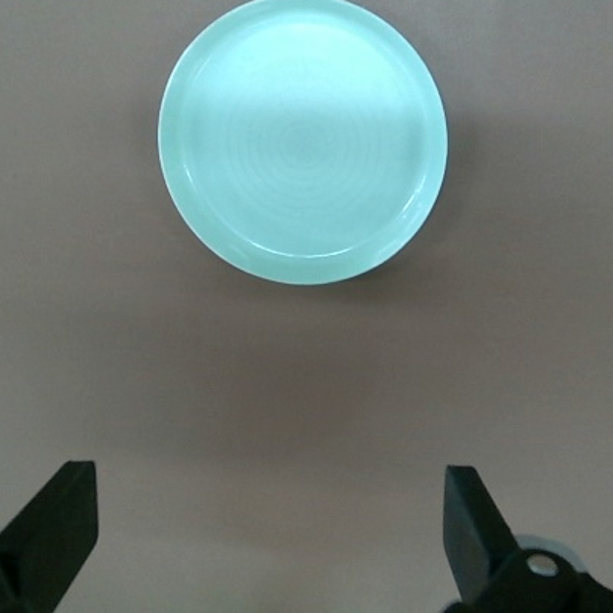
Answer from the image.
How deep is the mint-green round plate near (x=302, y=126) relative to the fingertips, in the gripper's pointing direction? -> 23.7cm
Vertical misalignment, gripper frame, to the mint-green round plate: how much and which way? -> Up 12.7cm
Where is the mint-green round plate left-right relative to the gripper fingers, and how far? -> Right 0.5cm
